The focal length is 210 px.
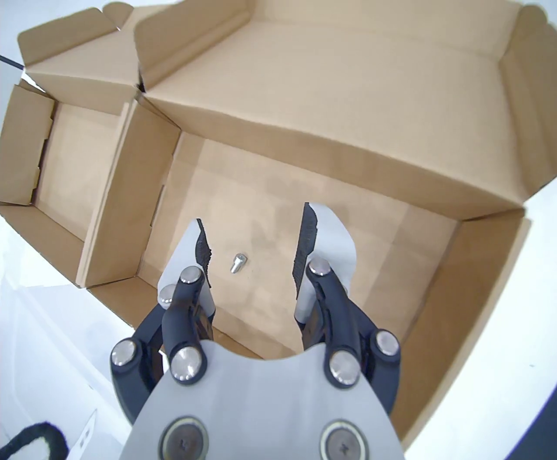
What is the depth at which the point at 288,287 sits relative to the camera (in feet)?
0.703

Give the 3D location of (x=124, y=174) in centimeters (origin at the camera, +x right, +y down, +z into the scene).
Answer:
(-15.2, -4.8, 22.0)

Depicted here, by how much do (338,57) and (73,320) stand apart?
1.311 ft

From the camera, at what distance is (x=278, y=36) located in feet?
0.781

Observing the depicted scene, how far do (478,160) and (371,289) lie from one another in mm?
127

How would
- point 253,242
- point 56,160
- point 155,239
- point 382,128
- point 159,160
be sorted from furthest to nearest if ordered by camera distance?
1. point 56,160
2. point 155,239
3. point 159,160
4. point 253,242
5. point 382,128

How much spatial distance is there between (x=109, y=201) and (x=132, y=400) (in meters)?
0.217

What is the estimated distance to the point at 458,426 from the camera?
16.0 centimetres

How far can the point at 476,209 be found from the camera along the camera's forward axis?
5.29 inches

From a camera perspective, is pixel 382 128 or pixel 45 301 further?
pixel 45 301

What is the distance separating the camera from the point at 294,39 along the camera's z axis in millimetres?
230

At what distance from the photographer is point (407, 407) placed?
0.132 m

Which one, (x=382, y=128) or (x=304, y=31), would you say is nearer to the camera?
(x=382, y=128)

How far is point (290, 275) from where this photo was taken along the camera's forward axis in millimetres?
214

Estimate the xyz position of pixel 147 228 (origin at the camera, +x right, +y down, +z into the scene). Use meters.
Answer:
(-0.156, 0.011, 0.270)

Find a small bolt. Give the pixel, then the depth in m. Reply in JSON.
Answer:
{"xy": [237, 262], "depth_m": 0.229}

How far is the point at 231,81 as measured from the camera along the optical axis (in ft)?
0.614

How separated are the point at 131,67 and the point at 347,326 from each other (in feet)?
1.048
